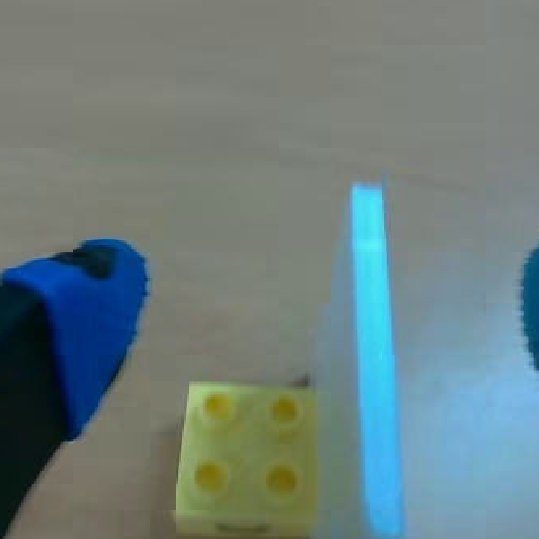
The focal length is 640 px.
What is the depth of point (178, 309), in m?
0.197
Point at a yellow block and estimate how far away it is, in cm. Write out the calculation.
Pixel: (242, 483)
Edge pixels: (244, 537), (251, 386)
Span in the image = sqrt((251 - 244)^2 + (537 - 386)^2) = 151 px
Actual span: about 3.7 cm
Distance from the camera = focal length * actual span / span in the image = 640 * 3.7 / 151 = 15.7 cm
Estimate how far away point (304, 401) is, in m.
0.170
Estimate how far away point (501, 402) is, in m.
0.190
